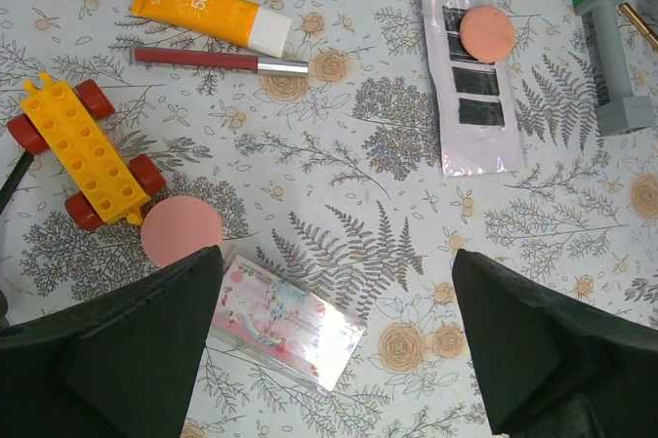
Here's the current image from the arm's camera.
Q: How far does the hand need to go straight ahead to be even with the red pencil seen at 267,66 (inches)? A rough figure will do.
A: 8 inches from the fingertips.
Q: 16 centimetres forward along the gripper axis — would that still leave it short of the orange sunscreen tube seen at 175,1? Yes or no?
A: Yes
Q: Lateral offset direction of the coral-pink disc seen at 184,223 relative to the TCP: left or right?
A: Going by the photo, left.
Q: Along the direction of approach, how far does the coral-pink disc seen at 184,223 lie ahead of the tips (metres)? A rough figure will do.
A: The coral-pink disc seen at 184,223: 0.10 metres.
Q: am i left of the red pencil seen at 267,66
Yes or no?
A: No
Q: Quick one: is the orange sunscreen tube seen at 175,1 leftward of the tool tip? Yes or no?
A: Yes
